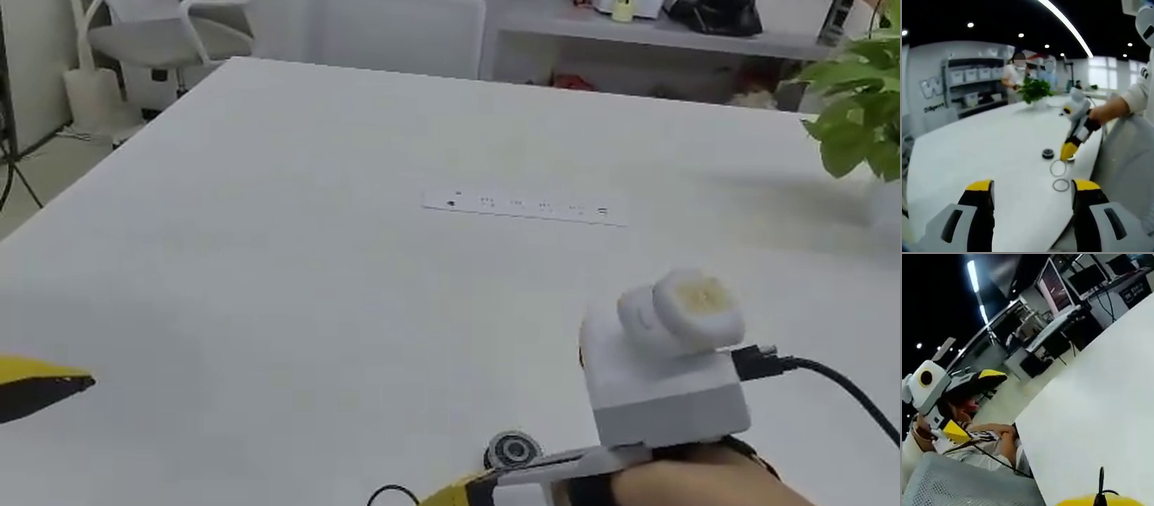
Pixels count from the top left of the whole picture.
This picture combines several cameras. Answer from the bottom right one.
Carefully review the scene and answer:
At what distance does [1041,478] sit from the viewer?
0.26 meters

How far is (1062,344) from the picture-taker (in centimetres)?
376.2

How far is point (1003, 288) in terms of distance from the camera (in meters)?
0.95

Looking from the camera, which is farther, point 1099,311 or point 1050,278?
point 1099,311

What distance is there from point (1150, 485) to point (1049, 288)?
0.87 metres

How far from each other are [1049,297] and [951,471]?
2.819ft

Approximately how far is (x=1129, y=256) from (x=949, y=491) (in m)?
3.00

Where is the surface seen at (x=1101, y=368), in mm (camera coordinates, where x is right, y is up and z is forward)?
(159, 29, 379)

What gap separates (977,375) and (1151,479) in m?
0.27

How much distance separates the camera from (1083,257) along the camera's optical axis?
364.6 centimetres

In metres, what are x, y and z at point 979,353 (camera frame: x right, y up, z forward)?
(-1.550, 0.847, 5.586)

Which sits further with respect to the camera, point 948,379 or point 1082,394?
point 1082,394

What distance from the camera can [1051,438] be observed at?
0.32m

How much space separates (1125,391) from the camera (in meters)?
0.25

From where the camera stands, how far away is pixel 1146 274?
5.406ft

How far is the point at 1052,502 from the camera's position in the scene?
0.657ft
